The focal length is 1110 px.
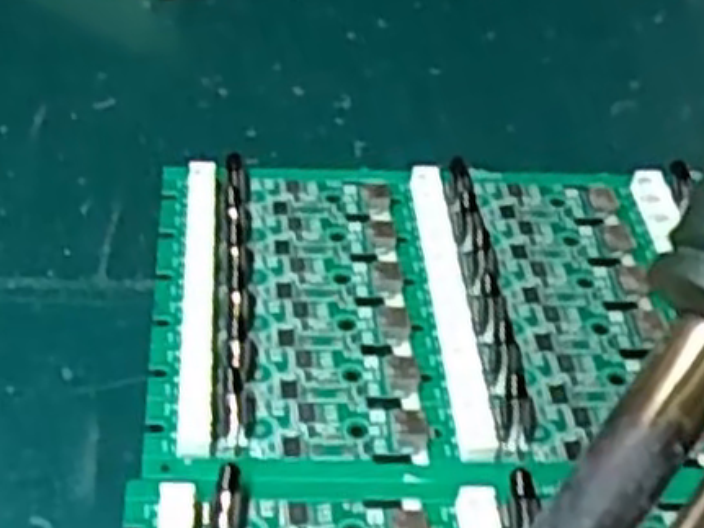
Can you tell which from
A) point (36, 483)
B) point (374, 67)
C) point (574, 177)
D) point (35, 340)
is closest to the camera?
point (36, 483)

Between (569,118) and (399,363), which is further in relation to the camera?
(569,118)

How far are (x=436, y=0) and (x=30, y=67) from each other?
0.15 meters

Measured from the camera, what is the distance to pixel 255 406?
0.844ft

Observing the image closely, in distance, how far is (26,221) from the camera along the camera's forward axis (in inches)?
11.76

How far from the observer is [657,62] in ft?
1.24

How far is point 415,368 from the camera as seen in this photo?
269 millimetres

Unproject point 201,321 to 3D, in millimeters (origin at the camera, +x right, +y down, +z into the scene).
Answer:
(-37, 14, 271)

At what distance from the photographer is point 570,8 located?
400 mm

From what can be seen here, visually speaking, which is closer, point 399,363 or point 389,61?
point 399,363

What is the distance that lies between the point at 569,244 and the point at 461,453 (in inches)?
3.13

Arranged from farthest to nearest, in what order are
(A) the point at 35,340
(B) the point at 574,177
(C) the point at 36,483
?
1. (B) the point at 574,177
2. (A) the point at 35,340
3. (C) the point at 36,483

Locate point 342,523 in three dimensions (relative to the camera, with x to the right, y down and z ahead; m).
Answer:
(-0.002, 0.055, 0.239)

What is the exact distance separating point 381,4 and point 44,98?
0.13 m

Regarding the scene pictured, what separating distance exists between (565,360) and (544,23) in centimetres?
15.5

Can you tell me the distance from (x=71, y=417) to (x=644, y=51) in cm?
23.3

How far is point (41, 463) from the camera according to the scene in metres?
0.24

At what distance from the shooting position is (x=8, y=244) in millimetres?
291

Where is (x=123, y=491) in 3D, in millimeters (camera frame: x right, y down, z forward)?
(-50, 50, 241)

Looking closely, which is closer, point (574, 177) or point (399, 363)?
point (399, 363)

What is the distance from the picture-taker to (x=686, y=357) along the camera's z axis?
17.6cm

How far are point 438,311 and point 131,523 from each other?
0.09m

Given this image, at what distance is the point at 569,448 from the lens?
0.26 meters
